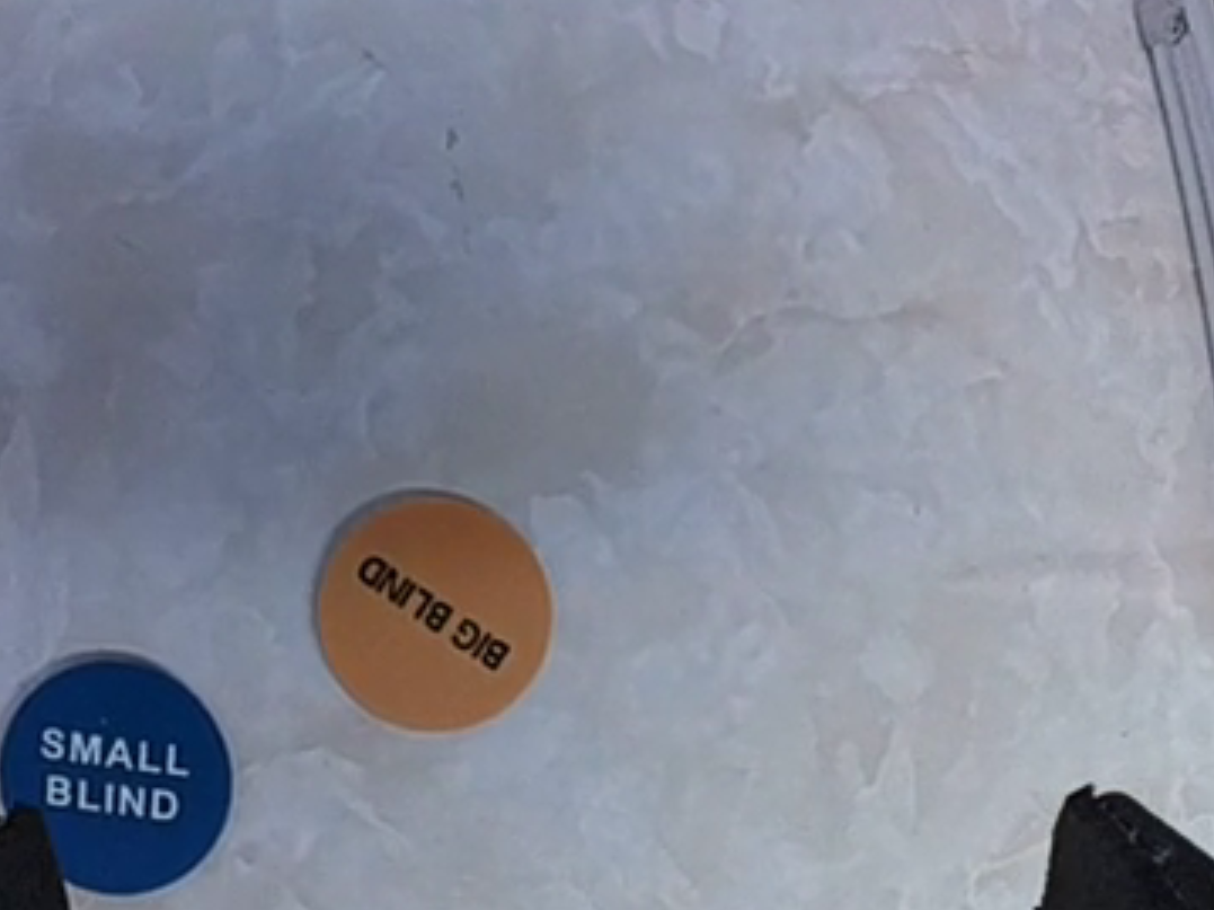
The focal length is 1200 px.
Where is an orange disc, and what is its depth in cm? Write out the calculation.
Pixel: (437, 600)
Opposite edges: (319, 615), (552, 615)
Size in pixels = 552 − 319 = 233 px
Actual size ≈ 4.9 cm
Depth = focal length × actual size / size in pixels = 1200 × 4.9 / 233 = 25.2 cm
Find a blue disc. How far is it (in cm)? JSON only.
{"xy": [113, 749], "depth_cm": 22.1}
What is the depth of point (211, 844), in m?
0.219
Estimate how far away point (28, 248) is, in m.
0.251
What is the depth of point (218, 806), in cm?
22.2
